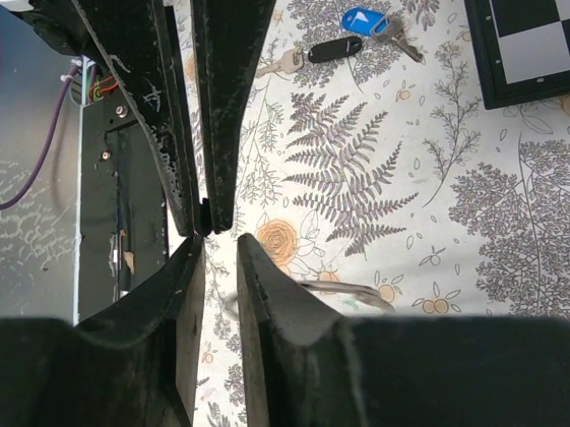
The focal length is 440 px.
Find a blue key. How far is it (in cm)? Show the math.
Position in the image: (363, 20)
Edges: (342, 16), (386, 27)
Apparent size = √((386 - 342)² + (27 - 16)²) = 45 px
Real size ≈ 4.1 cm
Distance = focal length · real size / apparent size = 440 · 4.1 / 45 = 40.1 cm
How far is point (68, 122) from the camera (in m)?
0.57
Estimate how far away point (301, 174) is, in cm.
38.0
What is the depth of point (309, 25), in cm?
41.4
